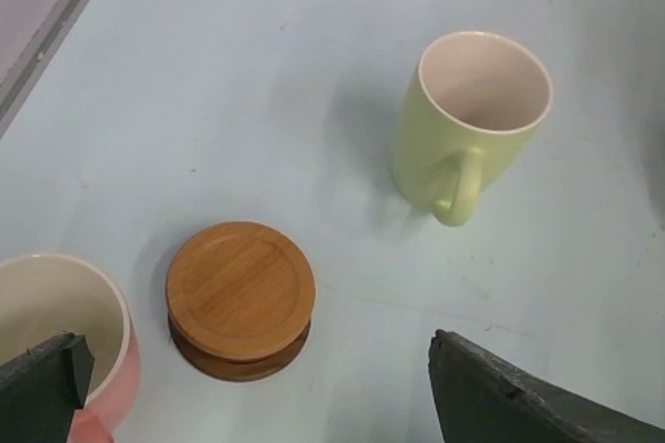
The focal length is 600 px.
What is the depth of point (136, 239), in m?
0.410
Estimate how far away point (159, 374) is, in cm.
36.8
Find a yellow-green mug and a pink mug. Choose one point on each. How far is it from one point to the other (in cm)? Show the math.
Yellow-green mug: pixel (479, 94), depth ≈ 39.8 cm
Pink mug: pixel (28, 299), depth ≈ 30.1 cm
Offset in the image plane ≈ 29.4 cm
Depth offset = 39.8 − 30.1 = 9.7 cm
Distance = √(offset in the image plane² + depth offset²) = √(29.4² + 9.7²) = 31.0 cm
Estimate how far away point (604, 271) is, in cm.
41.7
